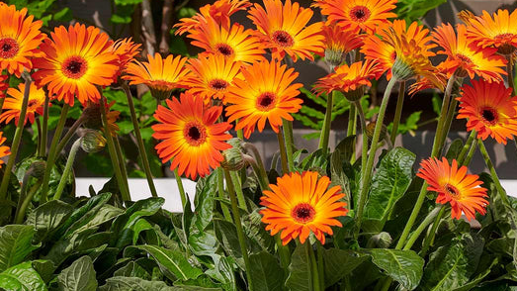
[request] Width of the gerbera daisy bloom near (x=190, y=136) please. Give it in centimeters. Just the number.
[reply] 8
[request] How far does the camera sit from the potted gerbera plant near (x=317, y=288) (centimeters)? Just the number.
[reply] 147
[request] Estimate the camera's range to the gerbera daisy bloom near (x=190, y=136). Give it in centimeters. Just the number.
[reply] 144
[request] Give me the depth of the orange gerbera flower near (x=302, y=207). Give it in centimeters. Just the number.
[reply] 142
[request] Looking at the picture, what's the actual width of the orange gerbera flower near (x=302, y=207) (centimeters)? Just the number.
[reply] 8
